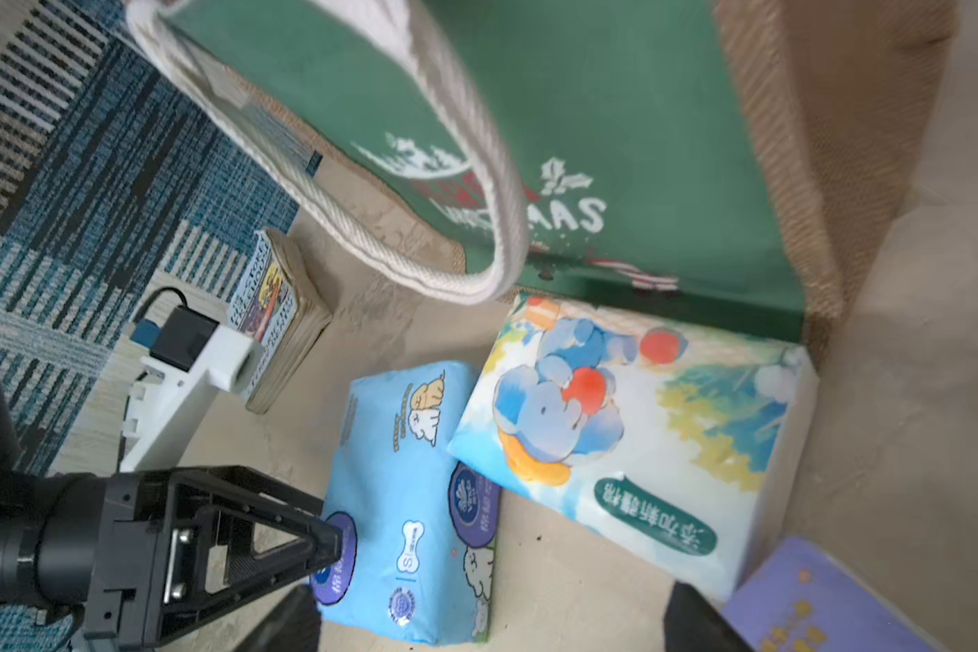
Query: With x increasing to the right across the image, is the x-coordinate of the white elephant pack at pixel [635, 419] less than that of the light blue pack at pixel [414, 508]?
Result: No.
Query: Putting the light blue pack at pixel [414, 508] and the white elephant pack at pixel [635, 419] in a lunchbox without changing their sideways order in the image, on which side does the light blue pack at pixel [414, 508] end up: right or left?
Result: Left.
